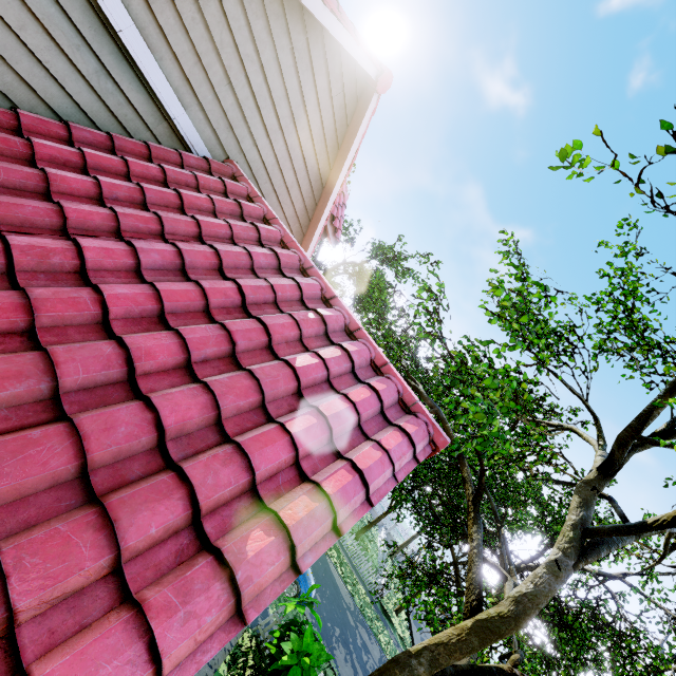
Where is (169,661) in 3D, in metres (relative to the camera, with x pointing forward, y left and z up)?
(1.63, 0.81, -1.56)

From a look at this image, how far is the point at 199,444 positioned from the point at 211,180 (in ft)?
12.6

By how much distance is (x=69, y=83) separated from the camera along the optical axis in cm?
369

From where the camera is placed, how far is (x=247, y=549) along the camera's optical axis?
207 centimetres

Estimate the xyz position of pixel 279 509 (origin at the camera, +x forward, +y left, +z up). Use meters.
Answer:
(2.34, 0.41, -1.19)

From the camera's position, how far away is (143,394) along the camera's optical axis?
2410mm

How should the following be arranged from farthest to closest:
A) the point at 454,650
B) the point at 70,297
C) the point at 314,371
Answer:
1. the point at 454,650
2. the point at 314,371
3. the point at 70,297

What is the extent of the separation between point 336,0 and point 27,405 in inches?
227

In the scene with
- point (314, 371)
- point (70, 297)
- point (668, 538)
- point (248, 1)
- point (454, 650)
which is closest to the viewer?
point (70, 297)

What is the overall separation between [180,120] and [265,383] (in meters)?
3.98

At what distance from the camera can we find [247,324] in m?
3.30

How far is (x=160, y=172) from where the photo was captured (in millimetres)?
4188

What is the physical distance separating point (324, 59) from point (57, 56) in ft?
11.1

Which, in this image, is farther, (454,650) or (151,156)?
(454,650)

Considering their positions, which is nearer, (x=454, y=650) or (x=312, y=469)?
(x=312, y=469)

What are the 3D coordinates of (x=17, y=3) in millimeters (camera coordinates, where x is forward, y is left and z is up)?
(3080, 2921, 3046)

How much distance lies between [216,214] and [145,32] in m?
1.96

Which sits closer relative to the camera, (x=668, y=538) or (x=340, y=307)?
(x=340, y=307)

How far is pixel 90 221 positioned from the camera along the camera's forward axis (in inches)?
122

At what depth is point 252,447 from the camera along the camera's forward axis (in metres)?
2.51

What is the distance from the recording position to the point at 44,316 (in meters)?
2.35

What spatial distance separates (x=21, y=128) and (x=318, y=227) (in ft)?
16.9

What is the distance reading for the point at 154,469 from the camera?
218 cm
